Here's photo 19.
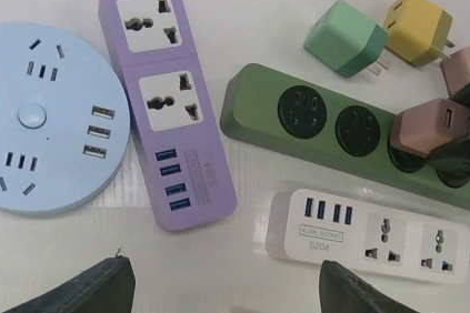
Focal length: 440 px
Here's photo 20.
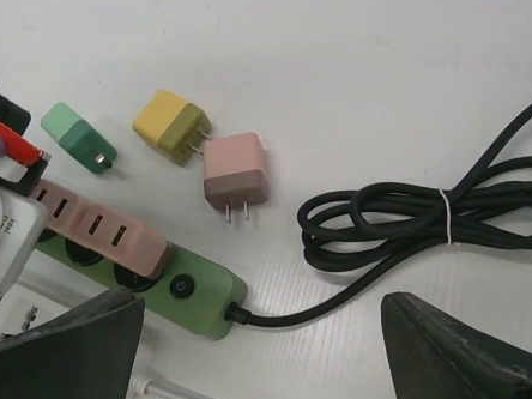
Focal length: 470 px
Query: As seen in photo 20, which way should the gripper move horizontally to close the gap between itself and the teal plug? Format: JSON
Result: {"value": "left"}
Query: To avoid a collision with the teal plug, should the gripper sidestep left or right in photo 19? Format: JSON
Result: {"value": "left"}
